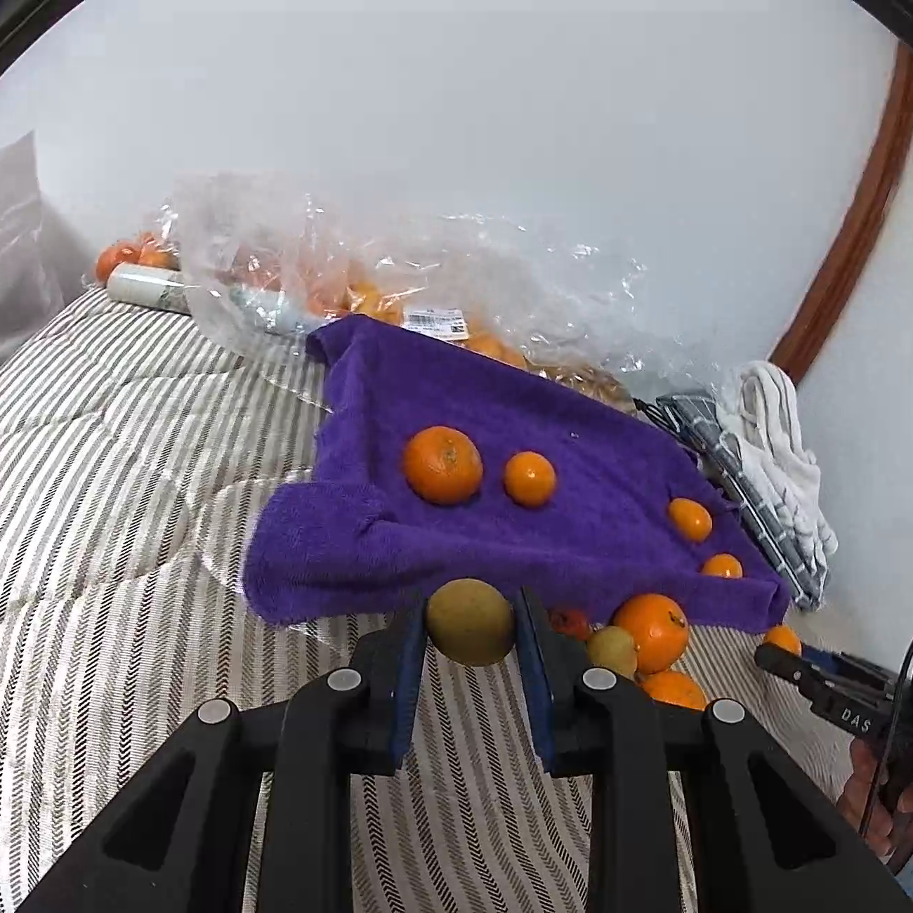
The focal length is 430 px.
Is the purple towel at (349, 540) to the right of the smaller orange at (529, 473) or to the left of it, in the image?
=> Left.
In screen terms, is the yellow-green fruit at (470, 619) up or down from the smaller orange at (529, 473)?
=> Down.
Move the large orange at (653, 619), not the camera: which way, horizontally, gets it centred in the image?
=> Left.
